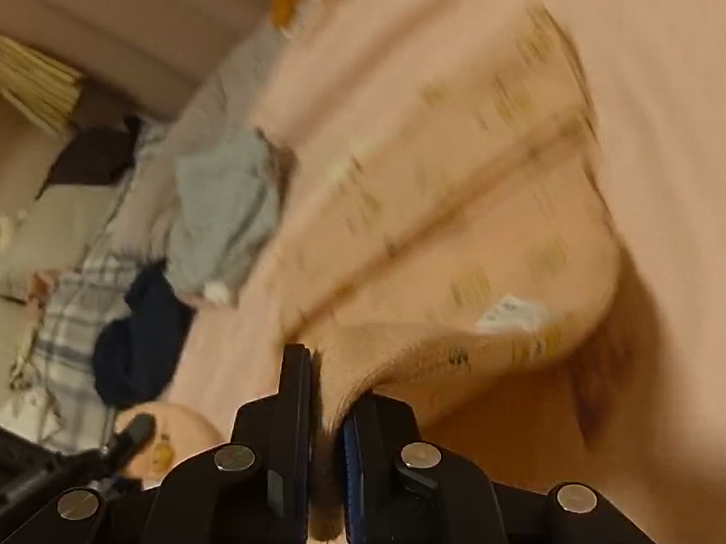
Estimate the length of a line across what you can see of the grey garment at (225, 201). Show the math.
Physical span ≈ 27.7 cm
Opposite edges: (217, 301), (232, 133)
Span in pixels = sqrt((232 - 217)^2 + (301 - 133)^2) = 169 px
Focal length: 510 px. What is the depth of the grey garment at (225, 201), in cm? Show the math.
Distance = focal length * physical span / span in pixels = 510 * 27.7 / 169 = 83.6 cm
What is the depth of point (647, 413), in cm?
16.2
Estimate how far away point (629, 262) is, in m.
0.206
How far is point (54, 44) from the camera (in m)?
1.582
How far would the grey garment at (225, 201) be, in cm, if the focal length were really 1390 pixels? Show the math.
Distance = focal length * physical span / span in pixels = 1390 * 27.7 / 169 = 227.8 cm
